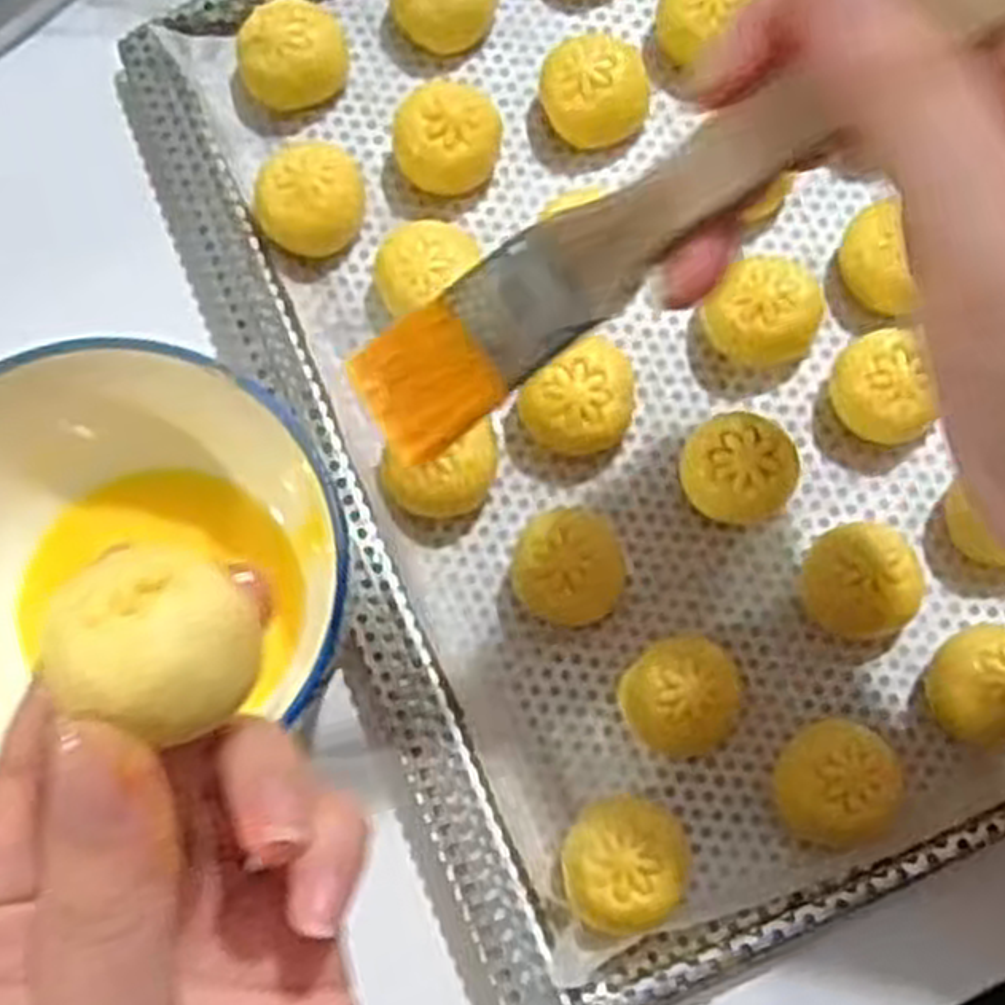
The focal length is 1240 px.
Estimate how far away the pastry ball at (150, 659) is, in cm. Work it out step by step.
Opposite edges: (37, 649), (263, 649)
True size ≈ 3.3 cm
Size in pixels = 263 − 37 = 226 px
Depth = focal length × true size / size in pixels = 1240 × 3.3 / 226 = 18.1 cm
